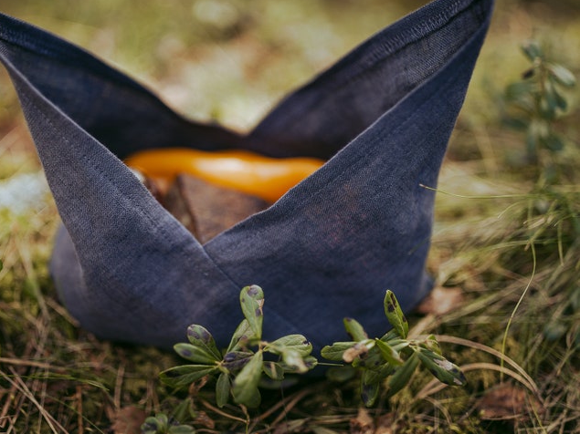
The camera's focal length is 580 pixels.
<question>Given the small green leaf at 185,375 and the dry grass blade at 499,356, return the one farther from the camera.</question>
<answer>the dry grass blade</answer>
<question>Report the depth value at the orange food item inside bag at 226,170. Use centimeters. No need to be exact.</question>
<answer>29 cm</answer>
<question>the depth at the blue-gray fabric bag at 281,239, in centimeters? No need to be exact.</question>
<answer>21 cm</answer>
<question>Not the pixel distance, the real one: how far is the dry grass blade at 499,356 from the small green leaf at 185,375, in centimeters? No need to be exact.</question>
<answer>14 cm</answer>
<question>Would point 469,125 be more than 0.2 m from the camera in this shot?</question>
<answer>yes</answer>
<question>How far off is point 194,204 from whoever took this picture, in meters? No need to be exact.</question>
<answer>0.26 m</answer>
